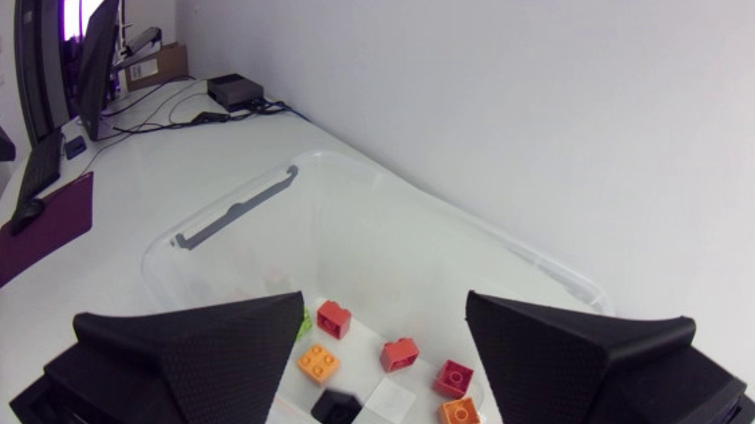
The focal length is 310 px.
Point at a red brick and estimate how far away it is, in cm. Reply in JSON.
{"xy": [330, 318], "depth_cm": 29.6}
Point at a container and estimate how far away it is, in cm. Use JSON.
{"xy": [440, 215], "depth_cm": 22.8}
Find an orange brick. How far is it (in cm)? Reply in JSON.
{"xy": [319, 360], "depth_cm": 26.8}
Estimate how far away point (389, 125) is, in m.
0.572
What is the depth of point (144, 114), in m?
0.704
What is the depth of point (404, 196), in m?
0.238
